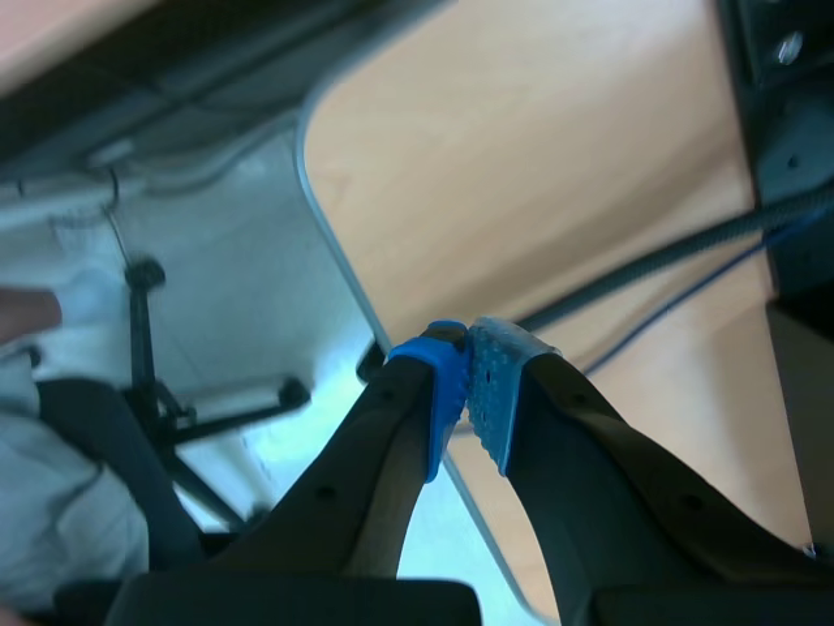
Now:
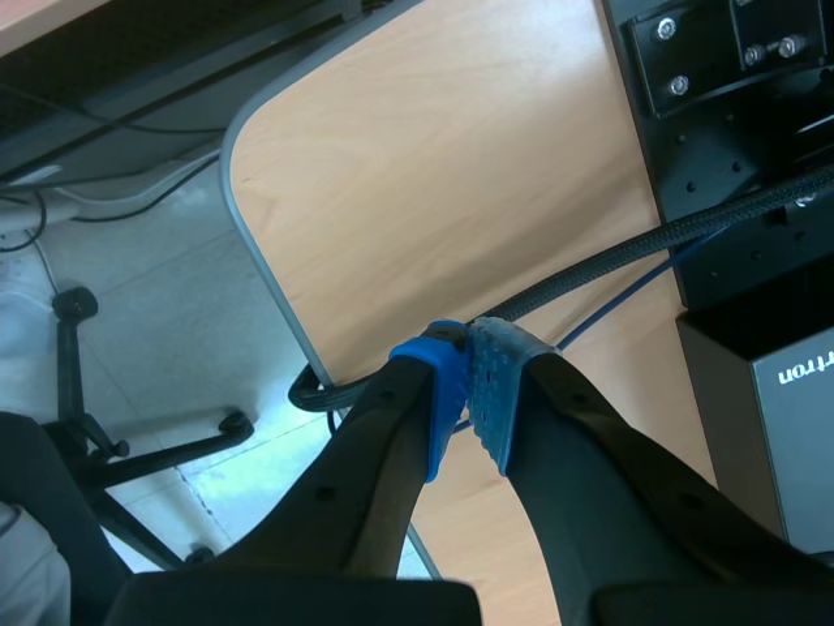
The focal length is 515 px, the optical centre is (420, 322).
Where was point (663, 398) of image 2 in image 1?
[744, 387]
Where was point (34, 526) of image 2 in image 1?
[115, 481]
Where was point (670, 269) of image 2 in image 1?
[762, 252]
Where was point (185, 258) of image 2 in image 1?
[246, 230]
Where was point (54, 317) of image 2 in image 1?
[126, 287]
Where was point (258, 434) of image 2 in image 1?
[315, 402]
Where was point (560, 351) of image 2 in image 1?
[636, 336]
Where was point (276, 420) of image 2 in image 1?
[333, 389]
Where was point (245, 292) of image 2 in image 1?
[303, 264]
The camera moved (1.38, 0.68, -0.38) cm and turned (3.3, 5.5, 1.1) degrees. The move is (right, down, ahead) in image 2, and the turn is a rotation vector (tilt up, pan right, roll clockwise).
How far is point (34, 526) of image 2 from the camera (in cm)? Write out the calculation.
Same point in image 1: (115, 481)
Lens distortion: small
With the camera's turn undone = (115, 481) rotated by (-3.3, -5.5, -1.1) degrees = (40, 533)
Parallax in y = 533 - 526 = 7 px, too small to triangulate
Depth: about 66.9 cm
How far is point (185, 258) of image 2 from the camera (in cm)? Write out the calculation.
Same point in image 1: (246, 230)
Lens distortion: small
With the camera's turn undone = (246, 230) rotated by (-3.3, -5.5, -1.1) degrees = (189, 261)
Parallax in x = 189 - 185 = 4 px, too small to triangulate
Depth: about 108.6 cm
